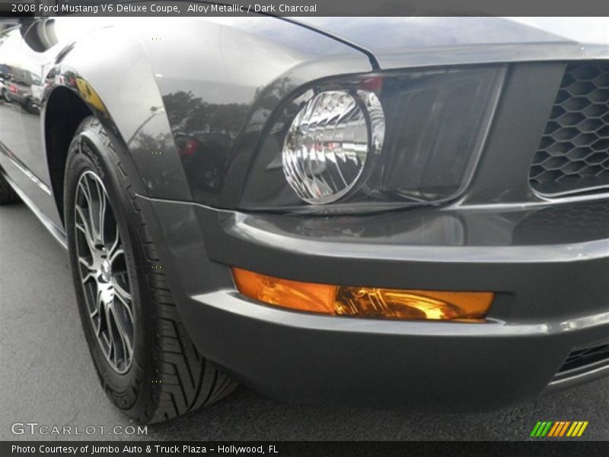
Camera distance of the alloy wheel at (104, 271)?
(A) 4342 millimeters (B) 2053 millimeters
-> B
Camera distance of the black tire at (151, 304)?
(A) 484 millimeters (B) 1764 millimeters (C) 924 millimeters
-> B
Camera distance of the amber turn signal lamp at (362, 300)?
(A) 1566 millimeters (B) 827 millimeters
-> A
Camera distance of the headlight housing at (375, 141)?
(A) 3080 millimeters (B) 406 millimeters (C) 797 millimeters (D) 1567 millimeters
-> D
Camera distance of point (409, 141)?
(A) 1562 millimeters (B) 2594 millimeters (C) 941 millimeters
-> A
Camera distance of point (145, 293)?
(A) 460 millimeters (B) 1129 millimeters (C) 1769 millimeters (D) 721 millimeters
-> C
